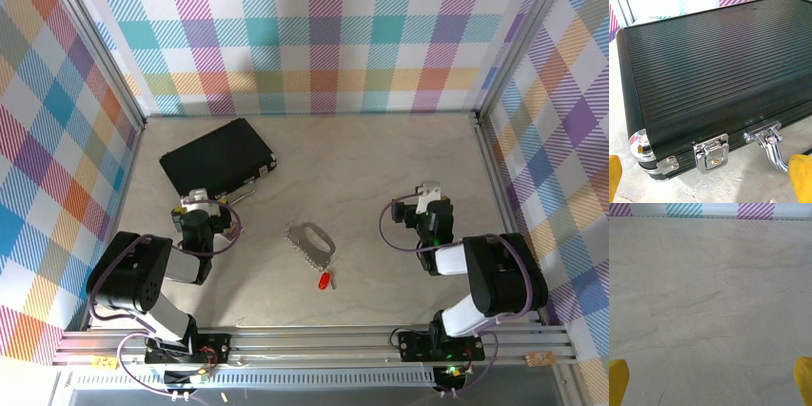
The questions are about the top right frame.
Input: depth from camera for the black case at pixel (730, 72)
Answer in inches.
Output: 5.7 inches.
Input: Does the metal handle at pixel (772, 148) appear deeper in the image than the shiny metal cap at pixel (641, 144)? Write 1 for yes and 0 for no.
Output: 1
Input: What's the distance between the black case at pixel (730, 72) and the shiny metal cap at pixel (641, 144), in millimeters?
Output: 92 millimeters.
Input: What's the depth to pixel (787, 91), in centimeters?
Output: 13.0 centimeters.
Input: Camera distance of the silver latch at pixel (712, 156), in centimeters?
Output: 12.2 centimeters.
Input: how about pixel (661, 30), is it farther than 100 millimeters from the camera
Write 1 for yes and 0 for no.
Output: 1
